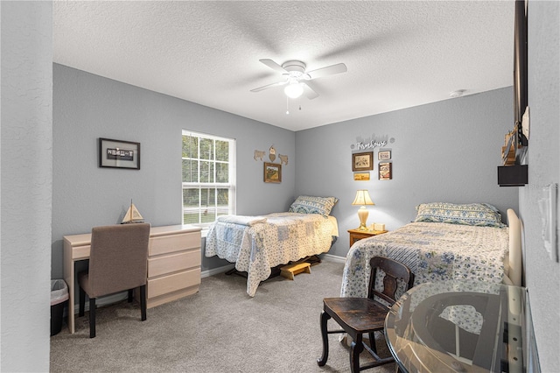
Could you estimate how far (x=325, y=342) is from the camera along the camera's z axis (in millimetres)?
1894

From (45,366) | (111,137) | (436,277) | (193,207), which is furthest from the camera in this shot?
(193,207)

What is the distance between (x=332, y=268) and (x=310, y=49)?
125 inches

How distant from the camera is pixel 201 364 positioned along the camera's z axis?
1.91 m

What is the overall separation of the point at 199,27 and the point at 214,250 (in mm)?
2680

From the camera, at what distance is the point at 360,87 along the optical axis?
322cm

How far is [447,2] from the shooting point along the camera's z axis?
1.75m

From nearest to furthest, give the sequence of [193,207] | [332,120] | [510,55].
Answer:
[510,55]
[193,207]
[332,120]

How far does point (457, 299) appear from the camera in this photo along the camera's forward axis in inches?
48.3

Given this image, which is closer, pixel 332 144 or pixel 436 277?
pixel 436 277

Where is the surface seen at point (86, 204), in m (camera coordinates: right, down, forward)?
(-2.01, 0.19, 2.80)

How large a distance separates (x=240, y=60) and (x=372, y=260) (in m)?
2.10

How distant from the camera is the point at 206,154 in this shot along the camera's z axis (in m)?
4.04

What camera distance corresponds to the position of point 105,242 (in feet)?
7.41

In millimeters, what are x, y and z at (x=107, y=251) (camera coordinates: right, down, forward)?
(-1455, 549, 2279)

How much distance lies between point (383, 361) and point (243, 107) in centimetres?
340

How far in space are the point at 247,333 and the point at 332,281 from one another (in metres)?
1.63

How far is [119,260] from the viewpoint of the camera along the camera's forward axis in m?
2.35

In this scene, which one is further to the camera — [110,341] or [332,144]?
[332,144]

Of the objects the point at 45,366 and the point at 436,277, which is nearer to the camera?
the point at 45,366

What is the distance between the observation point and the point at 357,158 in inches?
177

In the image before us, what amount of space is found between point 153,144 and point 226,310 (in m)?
2.13

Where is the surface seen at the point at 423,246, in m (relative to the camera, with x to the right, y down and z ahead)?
(1.10, 0.46, 2.07)
